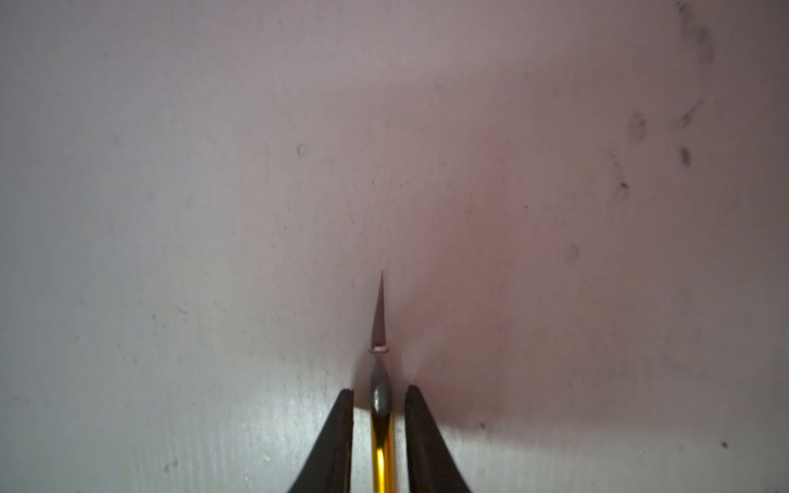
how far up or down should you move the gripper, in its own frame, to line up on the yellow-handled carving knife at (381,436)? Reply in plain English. 0.3 in down in the tool frame.
